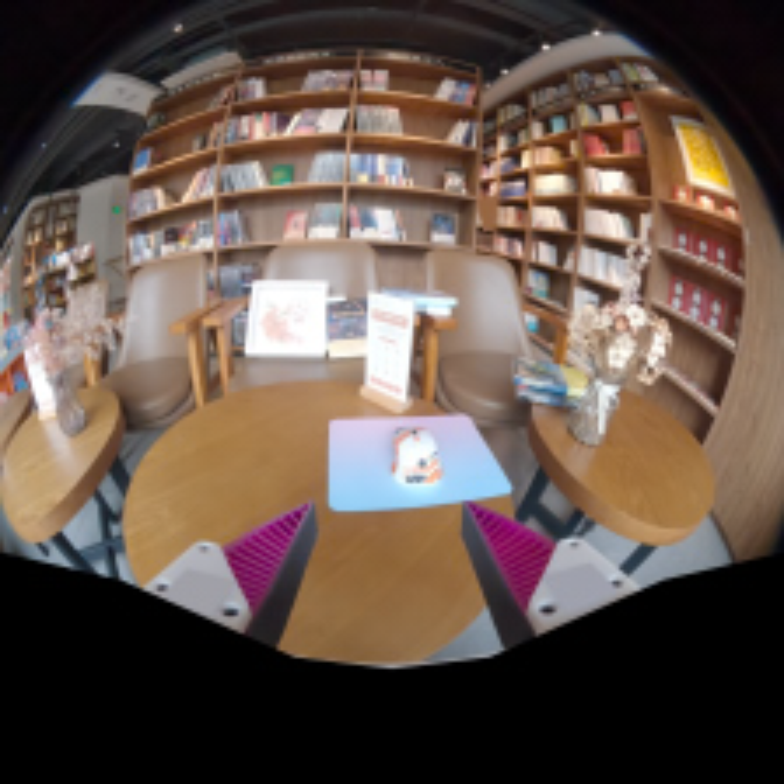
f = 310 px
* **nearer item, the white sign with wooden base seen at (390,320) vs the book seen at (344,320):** The white sign with wooden base
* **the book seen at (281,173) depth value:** 156 cm
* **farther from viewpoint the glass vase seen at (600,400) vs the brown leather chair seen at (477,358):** The brown leather chair
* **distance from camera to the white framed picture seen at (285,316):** 102 cm
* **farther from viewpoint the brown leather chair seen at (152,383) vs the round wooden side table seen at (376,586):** The brown leather chair
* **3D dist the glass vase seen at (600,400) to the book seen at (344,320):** 84 cm
